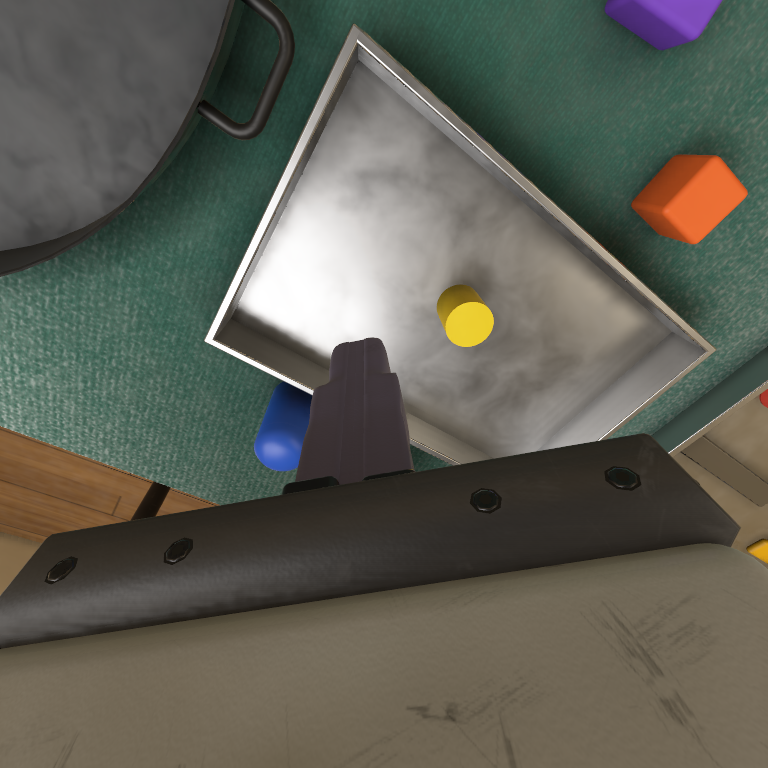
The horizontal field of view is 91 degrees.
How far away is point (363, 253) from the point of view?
1.163 ft

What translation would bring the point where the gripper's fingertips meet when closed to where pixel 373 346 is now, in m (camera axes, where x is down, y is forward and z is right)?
(-0.005, -0.014, 0.005)

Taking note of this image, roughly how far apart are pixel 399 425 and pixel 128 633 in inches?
2.55

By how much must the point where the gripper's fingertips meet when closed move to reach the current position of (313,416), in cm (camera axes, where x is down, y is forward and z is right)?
(1.8, -4.3, -1.2)

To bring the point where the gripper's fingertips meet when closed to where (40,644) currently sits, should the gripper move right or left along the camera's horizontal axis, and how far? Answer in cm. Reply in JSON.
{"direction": "left", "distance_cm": 4.0}

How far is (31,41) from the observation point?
0.268m

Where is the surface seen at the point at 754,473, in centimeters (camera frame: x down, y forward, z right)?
(12.5, 52.7, 51.7)

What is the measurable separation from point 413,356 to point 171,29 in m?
0.323

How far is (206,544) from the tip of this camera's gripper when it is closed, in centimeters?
9.9

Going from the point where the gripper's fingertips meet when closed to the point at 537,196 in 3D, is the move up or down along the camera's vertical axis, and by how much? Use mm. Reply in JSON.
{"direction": "up", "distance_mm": 135}

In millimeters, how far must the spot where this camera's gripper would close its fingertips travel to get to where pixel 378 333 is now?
250

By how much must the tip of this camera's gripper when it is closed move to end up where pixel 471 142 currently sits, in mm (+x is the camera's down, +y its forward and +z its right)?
(-164, 118, 71)

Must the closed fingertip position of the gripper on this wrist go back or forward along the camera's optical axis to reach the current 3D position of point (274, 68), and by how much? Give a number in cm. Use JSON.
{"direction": "forward", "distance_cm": 9.3}

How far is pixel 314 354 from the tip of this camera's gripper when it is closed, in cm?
26.6

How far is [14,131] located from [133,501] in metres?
1.625

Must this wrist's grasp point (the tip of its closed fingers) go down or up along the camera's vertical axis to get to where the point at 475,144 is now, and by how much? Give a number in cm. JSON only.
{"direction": "up", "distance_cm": 16.3}

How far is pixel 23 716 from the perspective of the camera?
0.147 ft

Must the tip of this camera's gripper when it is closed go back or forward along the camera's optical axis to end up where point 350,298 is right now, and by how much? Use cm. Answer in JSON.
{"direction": "forward", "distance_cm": 22.5}

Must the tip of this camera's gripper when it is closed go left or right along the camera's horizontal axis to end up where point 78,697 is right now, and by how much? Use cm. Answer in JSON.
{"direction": "left", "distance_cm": 2.8}

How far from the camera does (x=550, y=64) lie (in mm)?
291
